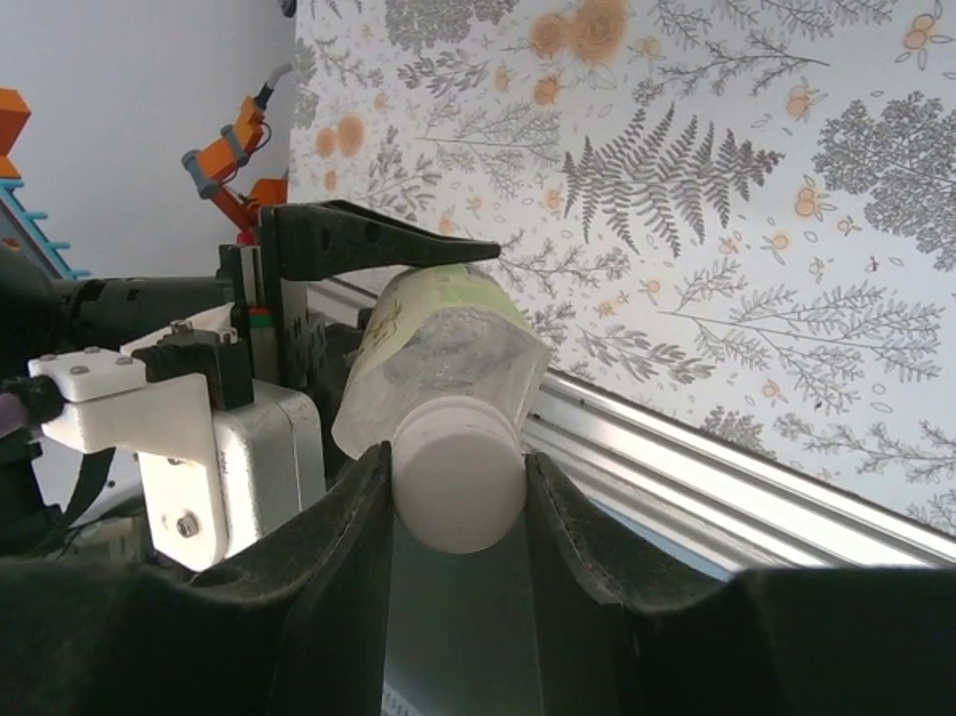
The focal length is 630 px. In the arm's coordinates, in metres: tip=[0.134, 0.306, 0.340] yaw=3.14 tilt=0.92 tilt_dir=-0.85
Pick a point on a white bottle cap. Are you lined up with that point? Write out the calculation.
White bottle cap: pixel (459, 477)
Spot straight below the gripper: (462, 461)
Offset right in the image ≈ 0.010 m
Offset up in the image ≈ 0.002 m
Image right, in the arm's axes = (cos(yaw), sin(yaw)) = (cos(3.14), sin(3.14)) = (-1.000, 0.002)
Image up, in the arm's axes = (-sin(yaw), cos(yaw)) = (-0.002, -1.000)
Move = offset right × image right + offset up × image up = 0.010 × (-1.000, 0.002) + 0.002 × (-0.002, -1.000) = (-0.010, -0.002) m
Goal = tip + move = (0.134, 0.306) + (-0.010, -0.002) = (0.124, 0.304) m
Length of the move = √((-0.010)² + (-0.002)²) = 0.010 m
Lined up (within 0.02 m)? 0.010 < 0.02, so yes
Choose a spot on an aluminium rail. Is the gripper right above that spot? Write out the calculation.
Aluminium rail: pixel (723, 481)
Spot straight below the gripper: (462, 461)
Offset right in the image ≈ -0.049 m, after correcting for the viewing angle (in raw pixels, the point is right of the landing spot)
Offset up in the image ≈ -0.120 m
Image right, in the arm's axes = (cos(yaw), sin(yaw)) = (cos(3.14), sin(3.14)) = (-1.000, 0.002)
Image up, in the arm's axes = (-sin(yaw), cos(yaw)) = (-0.002, -1.000)
Move = offset right × image right + offset up × image up = -0.049 × (-1.000, 0.002) + (-0.120) × (-0.002, -1.000) = (0.049, 0.120) m
Goal = tip + move = (0.134, 0.306) + (0.049, 0.120) = (0.183, 0.426) m
Length of the move = √(0.049² + 0.120²) = 0.130 m
Lined up (within 0.02 m)? 0.130 ≥ 0.02, so no
